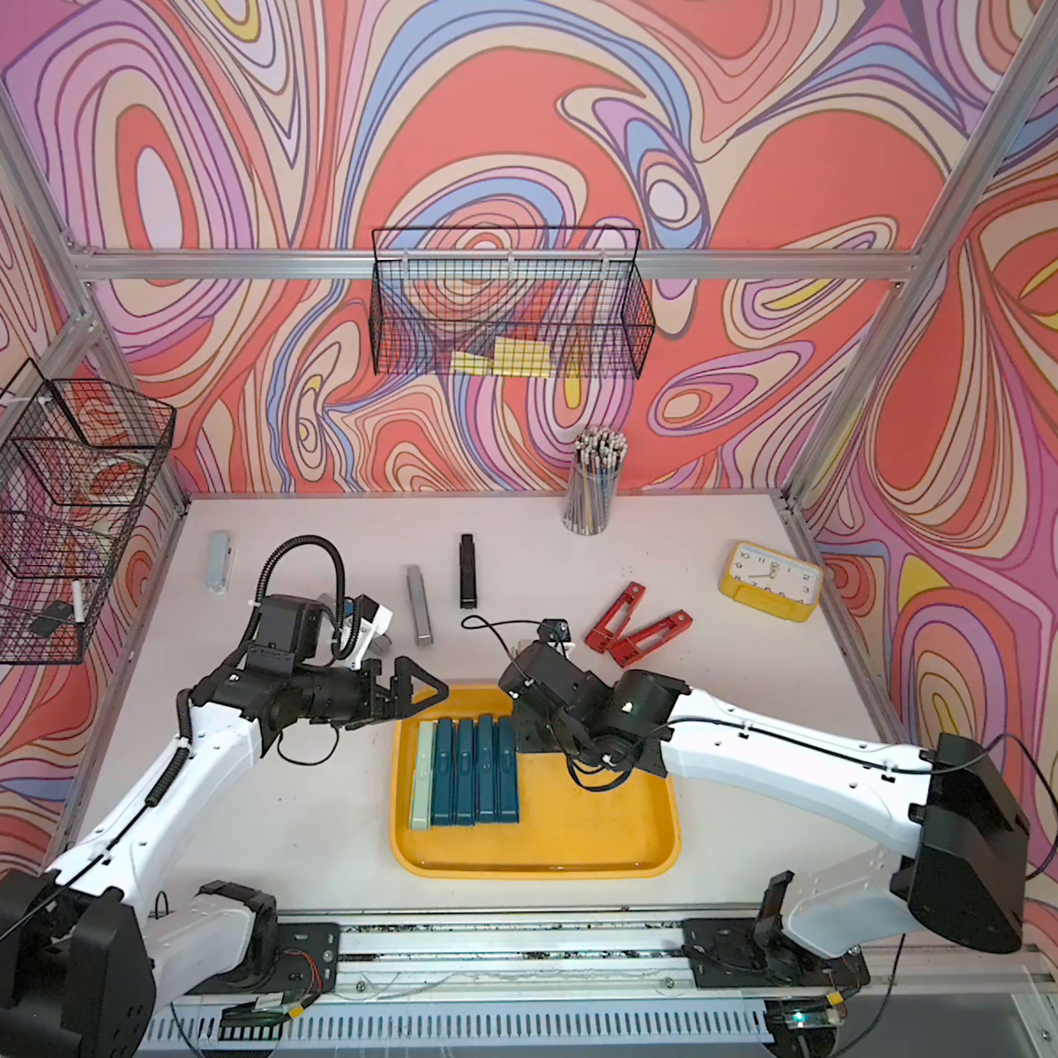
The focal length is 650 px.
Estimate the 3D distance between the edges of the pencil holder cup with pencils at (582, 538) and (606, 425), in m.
0.208
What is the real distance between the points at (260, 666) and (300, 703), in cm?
5.4
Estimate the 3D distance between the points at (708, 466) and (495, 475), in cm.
40.8
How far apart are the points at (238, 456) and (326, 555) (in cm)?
59.1
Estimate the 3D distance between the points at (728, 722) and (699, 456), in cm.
81.1
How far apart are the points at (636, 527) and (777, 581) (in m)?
0.249
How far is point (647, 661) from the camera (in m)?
1.001
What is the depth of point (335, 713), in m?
0.694
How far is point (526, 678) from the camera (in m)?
0.605
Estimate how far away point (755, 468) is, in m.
1.245
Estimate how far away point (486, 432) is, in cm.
117.4
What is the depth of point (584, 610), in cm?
105.3
